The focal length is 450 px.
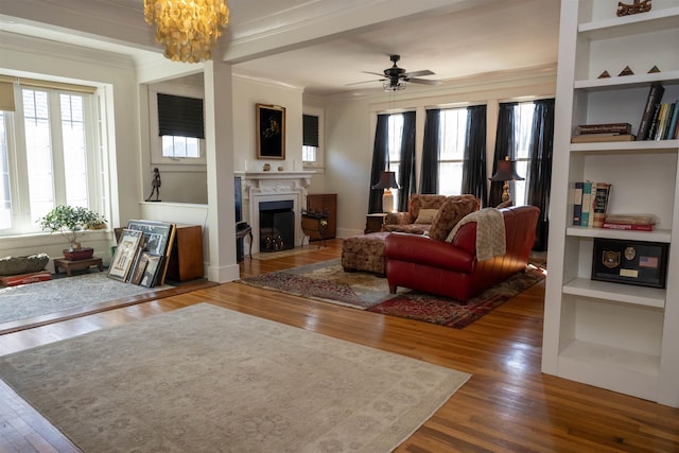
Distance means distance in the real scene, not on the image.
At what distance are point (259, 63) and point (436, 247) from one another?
380 centimetres

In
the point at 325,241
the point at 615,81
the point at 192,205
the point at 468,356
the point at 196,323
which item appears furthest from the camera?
the point at 325,241

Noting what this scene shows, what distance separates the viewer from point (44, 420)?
2252mm

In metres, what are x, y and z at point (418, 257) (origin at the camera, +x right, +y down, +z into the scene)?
(0.75, 0.29, 4.29)

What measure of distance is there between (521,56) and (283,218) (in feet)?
13.8

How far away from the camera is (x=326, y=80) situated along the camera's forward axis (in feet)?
24.0

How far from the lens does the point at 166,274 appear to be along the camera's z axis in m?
5.26

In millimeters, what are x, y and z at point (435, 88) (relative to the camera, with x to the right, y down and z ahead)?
(1578, -2267, 7449)

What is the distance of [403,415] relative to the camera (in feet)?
7.54

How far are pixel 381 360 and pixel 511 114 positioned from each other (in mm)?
5103

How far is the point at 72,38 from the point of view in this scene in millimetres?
5035

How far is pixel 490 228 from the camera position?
163 inches

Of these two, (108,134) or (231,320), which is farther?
(108,134)

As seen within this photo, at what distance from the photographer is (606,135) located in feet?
8.48

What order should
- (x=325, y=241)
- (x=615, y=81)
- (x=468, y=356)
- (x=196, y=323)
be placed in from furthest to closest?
(x=325, y=241) > (x=196, y=323) > (x=468, y=356) > (x=615, y=81)

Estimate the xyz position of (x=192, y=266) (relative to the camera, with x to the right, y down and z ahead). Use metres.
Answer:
(-1.70, 0.47, 5.25)

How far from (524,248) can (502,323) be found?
6.28ft

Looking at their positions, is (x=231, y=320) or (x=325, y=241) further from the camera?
(x=325, y=241)

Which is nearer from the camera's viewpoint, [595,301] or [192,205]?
[595,301]

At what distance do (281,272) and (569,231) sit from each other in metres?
3.72

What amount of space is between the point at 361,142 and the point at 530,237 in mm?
3916

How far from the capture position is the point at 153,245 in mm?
5148

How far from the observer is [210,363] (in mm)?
2943
